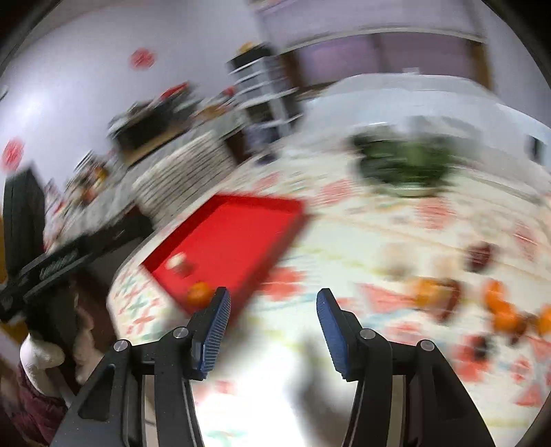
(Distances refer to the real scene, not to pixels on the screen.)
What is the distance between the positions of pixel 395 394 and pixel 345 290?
13.1 centimetres

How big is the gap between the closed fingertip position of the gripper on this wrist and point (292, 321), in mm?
107

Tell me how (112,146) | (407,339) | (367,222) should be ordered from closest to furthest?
1. (407,339)
2. (367,222)
3. (112,146)

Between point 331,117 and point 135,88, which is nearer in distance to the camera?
point 331,117

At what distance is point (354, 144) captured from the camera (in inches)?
14.52

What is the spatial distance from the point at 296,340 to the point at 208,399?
11.9 centimetres

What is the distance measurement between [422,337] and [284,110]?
61.14 inches

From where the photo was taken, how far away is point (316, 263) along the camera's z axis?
0.880 feet

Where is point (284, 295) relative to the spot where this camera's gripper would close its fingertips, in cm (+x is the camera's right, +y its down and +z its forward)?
(1.3, 3.4, 11.8)

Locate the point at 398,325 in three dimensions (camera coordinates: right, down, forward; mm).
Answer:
(126, 88, 171)

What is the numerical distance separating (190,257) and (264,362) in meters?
0.241

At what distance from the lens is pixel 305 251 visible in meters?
0.289

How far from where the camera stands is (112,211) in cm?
100.1

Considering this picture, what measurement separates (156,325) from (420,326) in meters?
0.346

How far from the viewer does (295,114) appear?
1421 mm

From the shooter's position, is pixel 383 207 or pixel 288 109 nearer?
pixel 383 207

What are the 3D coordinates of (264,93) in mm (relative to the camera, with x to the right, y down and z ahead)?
(-53, -1045, 1281)

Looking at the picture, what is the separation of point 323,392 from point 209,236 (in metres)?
0.324

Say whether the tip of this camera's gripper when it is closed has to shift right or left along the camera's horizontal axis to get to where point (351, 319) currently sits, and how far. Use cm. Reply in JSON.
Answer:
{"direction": "right", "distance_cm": 3.5}

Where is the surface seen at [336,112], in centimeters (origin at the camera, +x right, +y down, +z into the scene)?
(17.2, -33.5, 47.7)

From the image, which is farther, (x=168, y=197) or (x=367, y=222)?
(x=168, y=197)

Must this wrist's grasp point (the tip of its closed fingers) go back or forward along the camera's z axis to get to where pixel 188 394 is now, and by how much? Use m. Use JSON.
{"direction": "back", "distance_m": 0.081}

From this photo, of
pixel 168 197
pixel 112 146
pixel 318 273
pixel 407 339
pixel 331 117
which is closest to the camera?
pixel 407 339

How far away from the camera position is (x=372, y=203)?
317mm

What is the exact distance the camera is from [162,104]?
1.092 m

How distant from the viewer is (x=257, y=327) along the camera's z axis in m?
0.225

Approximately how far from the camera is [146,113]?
40.49 inches
